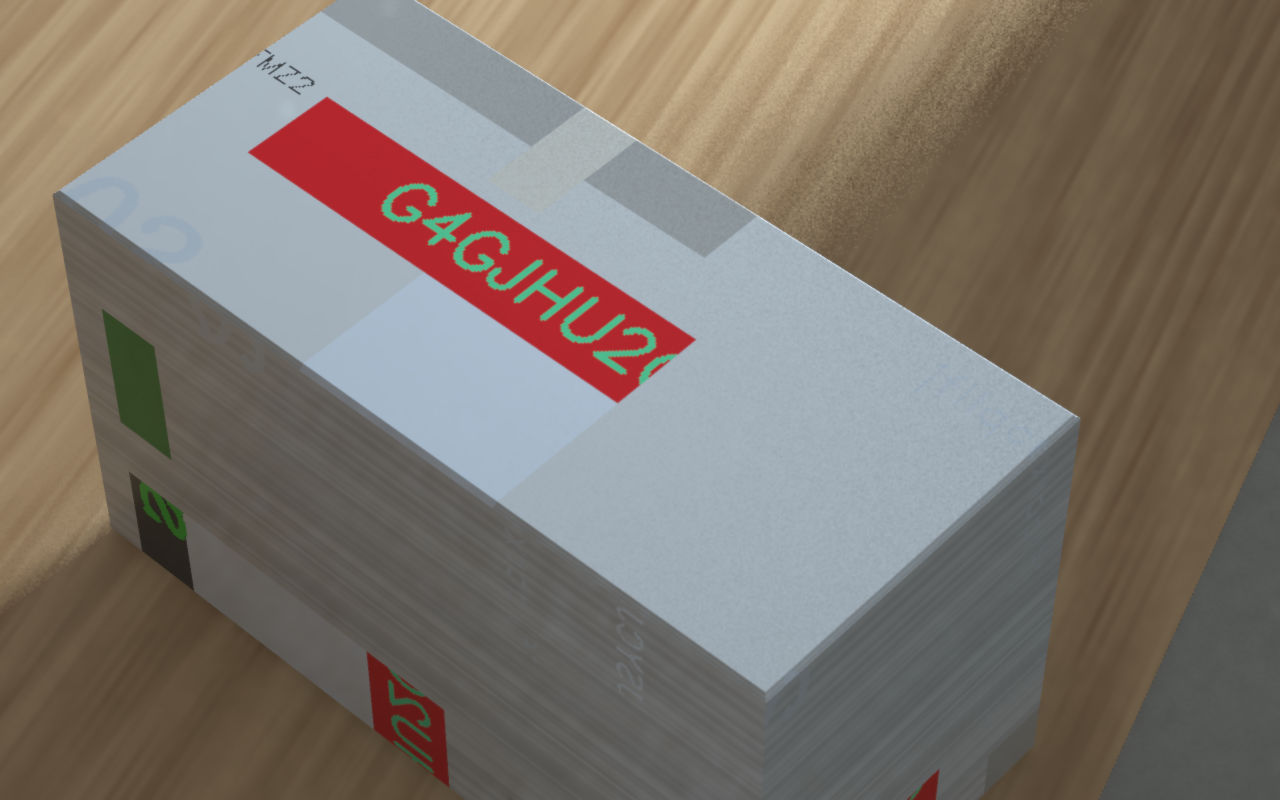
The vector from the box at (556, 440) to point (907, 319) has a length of 5 centimetres.
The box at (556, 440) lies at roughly 45 centimetres from the camera.
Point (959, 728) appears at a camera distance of 48 centimetres.
